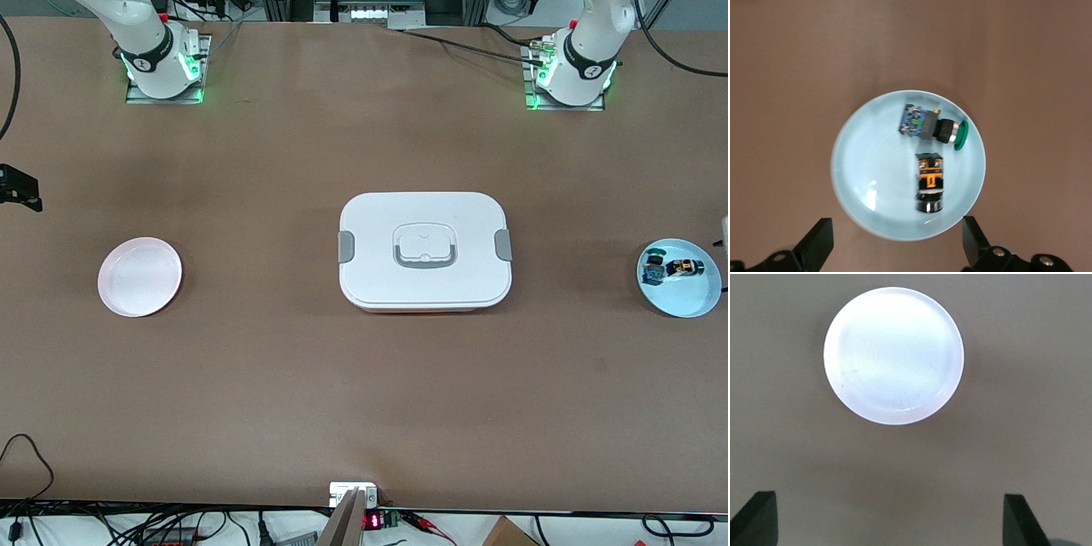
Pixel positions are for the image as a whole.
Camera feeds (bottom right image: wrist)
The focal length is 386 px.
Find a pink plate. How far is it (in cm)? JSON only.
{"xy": [894, 356], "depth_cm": 52.3}
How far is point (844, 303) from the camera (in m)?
0.51
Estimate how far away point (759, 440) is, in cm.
55.6
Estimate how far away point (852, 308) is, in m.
0.50
